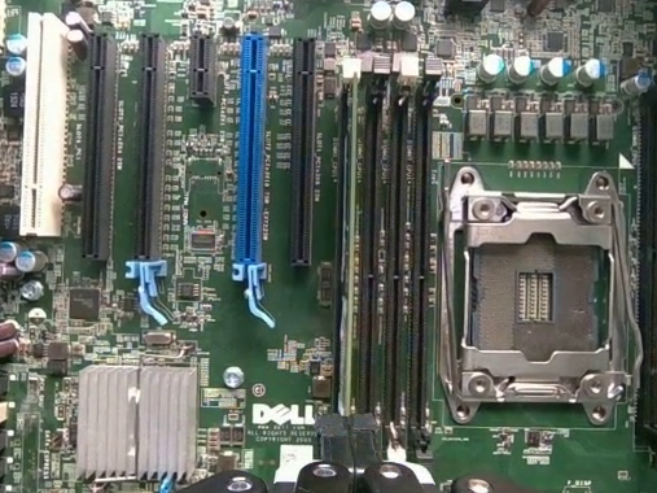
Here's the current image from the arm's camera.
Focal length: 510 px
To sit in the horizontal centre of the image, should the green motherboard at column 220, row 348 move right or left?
right
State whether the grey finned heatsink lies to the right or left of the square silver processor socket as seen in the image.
left
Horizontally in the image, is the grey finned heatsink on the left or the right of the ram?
left
